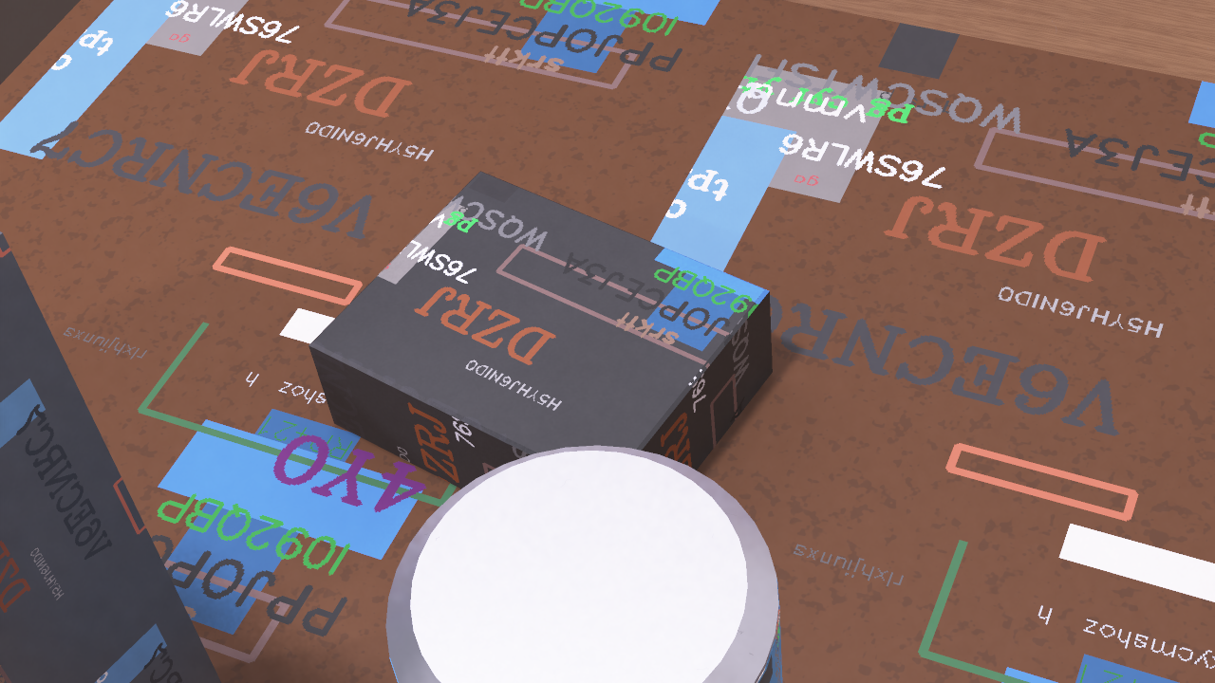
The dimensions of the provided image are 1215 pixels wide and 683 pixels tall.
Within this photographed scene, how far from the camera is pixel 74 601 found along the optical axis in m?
0.278

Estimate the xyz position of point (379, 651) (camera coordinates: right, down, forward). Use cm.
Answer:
(-5.0, 6.8, 39.3)

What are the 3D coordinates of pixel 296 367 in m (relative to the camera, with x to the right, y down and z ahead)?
(-0.078, 0.007, 0.451)

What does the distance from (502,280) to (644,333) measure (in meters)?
0.038

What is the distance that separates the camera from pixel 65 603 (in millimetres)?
277

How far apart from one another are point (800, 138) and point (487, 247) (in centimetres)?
10.6

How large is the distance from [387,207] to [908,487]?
16.5cm

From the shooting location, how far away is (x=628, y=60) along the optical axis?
1.698 ft

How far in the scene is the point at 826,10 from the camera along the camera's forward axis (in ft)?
1.720

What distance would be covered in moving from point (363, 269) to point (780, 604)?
150mm

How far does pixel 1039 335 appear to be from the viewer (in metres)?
0.435

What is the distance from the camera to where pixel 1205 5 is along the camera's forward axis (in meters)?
1.835

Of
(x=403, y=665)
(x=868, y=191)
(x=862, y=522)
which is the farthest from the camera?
(x=868, y=191)

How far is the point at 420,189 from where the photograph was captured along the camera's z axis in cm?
49.0

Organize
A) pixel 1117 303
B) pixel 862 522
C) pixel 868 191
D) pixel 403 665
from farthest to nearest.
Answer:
pixel 868 191 > pixel 1117 303 > pixel 862 522 > pixel 403 665

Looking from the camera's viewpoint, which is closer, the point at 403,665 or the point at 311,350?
the point at 403,665

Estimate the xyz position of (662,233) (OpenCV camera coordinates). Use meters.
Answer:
(0.014, -0.028, 0.470)

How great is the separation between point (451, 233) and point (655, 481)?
19.5cm

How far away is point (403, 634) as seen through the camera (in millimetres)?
238

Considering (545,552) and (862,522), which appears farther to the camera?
(862,522)

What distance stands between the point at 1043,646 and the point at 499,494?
0.566 feet

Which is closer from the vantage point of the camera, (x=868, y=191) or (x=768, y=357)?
(x=768, y=357)

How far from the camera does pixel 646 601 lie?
0.236m
